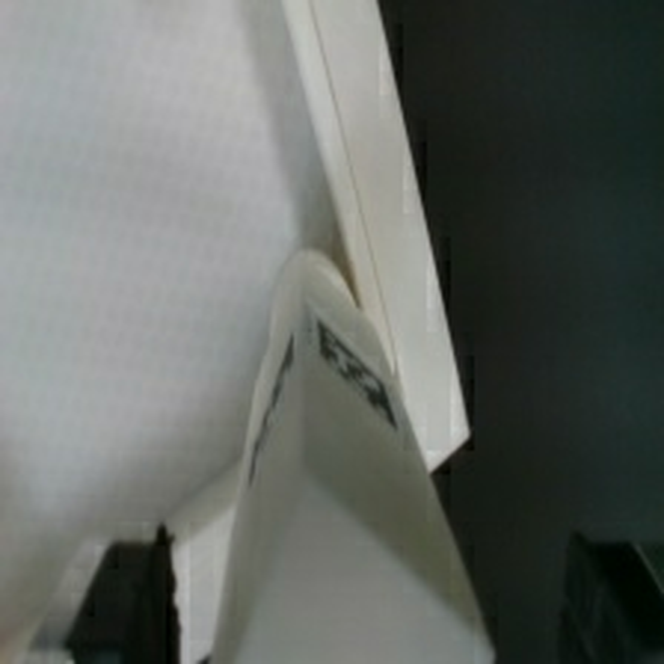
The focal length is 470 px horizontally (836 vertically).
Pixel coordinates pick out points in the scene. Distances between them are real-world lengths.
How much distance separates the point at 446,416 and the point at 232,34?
11.5 centimetres

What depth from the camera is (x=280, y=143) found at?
184 mm

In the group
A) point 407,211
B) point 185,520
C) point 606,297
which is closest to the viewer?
point 407,211

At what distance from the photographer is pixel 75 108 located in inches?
6.83

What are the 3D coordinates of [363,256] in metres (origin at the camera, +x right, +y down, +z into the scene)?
(0.009, -0.014, 0.167)

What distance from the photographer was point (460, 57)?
0.621 feet

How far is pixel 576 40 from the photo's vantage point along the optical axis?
7.66 inches

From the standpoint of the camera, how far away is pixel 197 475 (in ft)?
0.645

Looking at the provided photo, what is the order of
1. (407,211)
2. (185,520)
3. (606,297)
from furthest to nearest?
(606,297) > (185,520) > (407,211)

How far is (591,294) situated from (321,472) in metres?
0.189

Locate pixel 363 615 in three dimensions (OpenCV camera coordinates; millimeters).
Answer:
(3, 21, 62)

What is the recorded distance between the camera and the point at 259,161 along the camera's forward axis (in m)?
0.184

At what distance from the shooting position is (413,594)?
0.206 ft

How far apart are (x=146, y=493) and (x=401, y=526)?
15.5cm

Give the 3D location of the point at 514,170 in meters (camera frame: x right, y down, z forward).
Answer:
(0.075, -0.037, 0.198)

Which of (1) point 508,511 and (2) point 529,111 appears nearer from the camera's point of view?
(2) point 529,111

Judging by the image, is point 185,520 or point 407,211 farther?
point 185,520

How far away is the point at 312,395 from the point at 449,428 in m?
0.112

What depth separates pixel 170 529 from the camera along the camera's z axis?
0.622ft

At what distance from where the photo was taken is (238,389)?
7.64 inches

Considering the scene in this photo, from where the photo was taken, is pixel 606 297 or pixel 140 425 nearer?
pixel 140 425

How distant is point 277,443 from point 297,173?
114 mm

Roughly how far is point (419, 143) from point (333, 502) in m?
0.147
